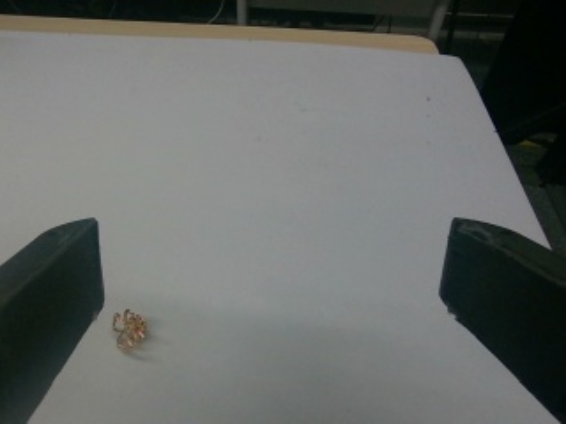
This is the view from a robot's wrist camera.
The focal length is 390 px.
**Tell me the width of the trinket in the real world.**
Approx. 14 mm

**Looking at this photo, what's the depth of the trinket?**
Approx. 170 mm

